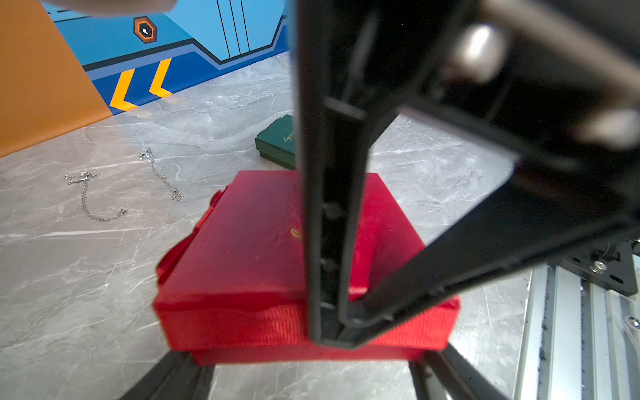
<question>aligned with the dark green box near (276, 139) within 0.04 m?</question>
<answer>No.</answer>
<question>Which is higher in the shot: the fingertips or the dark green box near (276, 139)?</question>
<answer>The dark green box near (276, 139) is higher in the shot.</answer>
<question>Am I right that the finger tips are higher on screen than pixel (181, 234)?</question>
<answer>No.</answer>
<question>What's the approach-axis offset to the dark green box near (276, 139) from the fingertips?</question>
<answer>About 0.285 m, forward only.</answer>
